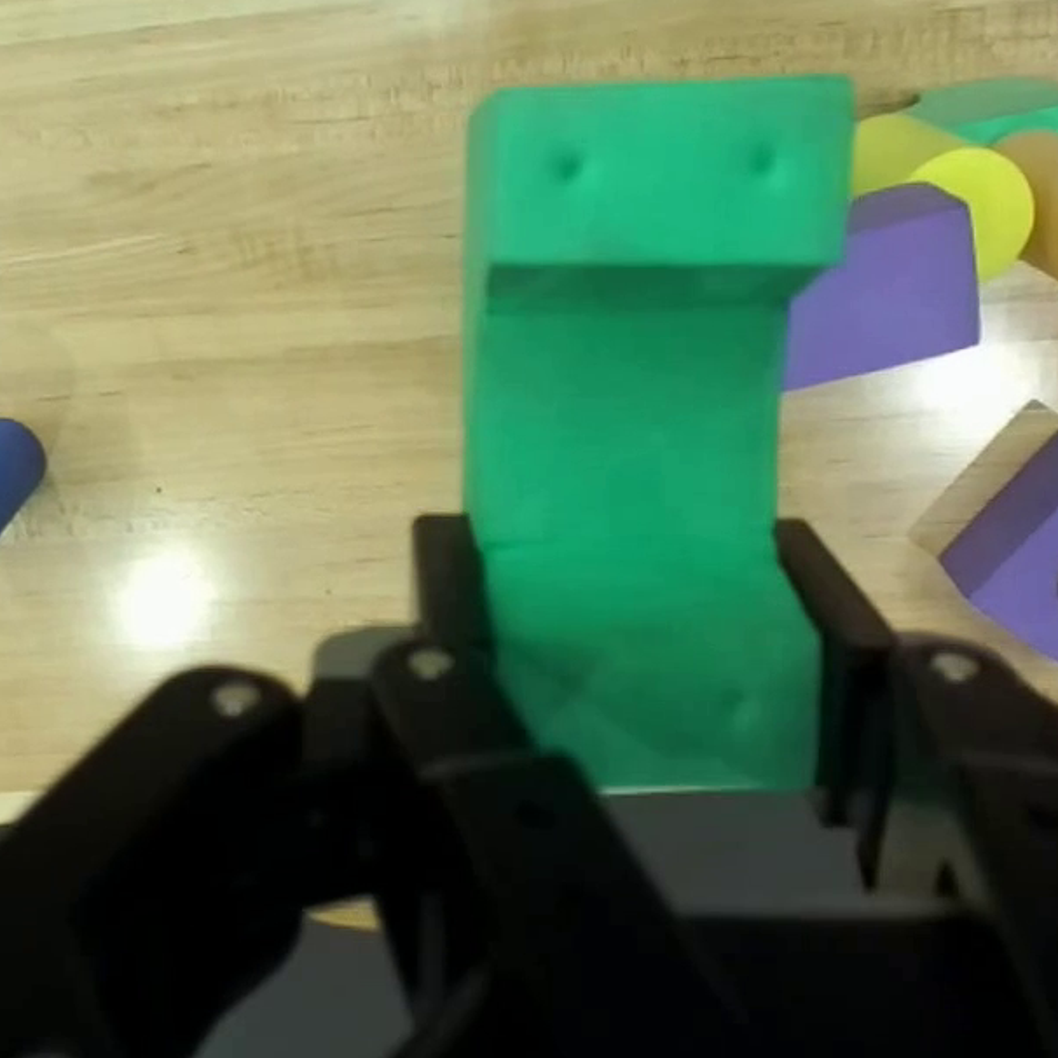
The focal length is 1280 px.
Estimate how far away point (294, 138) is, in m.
0.50
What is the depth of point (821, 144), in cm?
13.3
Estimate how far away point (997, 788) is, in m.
0.10
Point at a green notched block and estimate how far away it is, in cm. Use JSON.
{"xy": [653, 191], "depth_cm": 13.4}
